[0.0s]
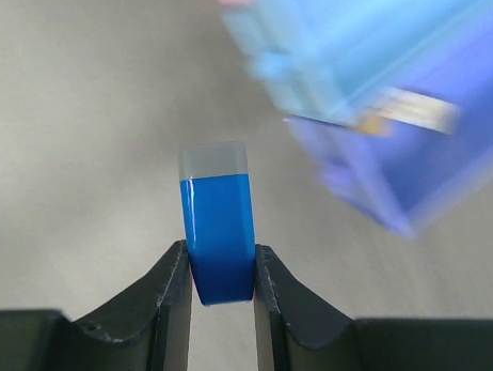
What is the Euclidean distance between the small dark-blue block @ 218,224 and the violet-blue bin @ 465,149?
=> 199 mm
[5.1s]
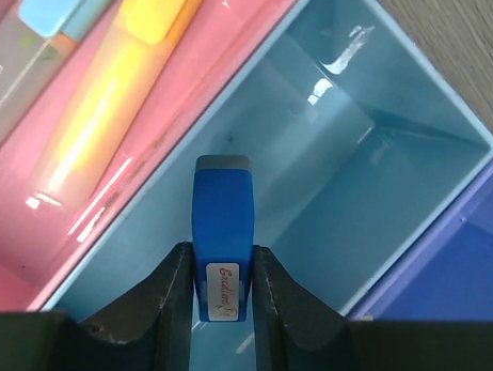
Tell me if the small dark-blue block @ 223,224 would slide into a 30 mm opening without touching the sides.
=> Yep
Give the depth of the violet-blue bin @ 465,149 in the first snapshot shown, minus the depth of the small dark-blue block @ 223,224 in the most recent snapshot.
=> 128 mm
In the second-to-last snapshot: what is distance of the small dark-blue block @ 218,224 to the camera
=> 125 mm
